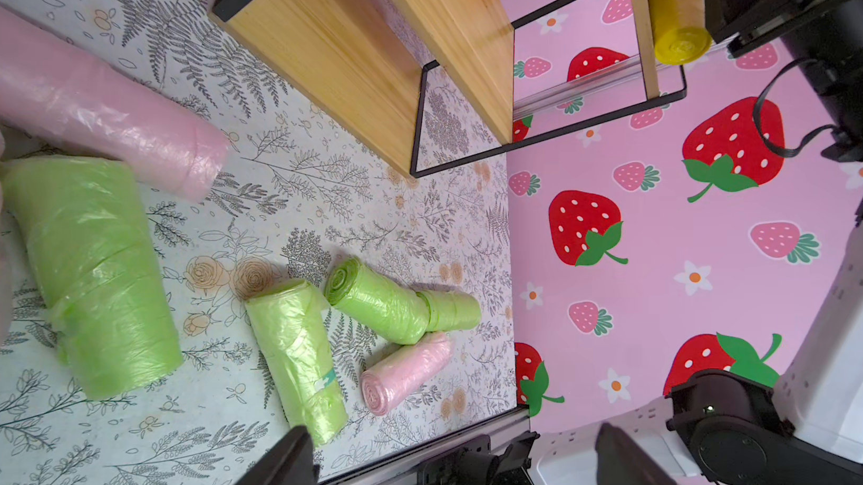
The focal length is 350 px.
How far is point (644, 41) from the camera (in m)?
0.312
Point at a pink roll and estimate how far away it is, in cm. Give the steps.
Position in the image: (60, 95)
Opposite edges: (58, 146), (104, 62)
Size in the image = sqrt((104 - 58)^2 + (146 - 62)^2) = 96 px
True size ≈ 5.7 cm
Distance = focal length * true size / size in the image = 350 * 5.7 / 96 = 20.8 cm
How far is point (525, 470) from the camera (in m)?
0.453
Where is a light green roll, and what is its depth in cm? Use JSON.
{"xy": [454, 310], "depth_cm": 51.3}
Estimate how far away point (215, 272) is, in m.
0.301
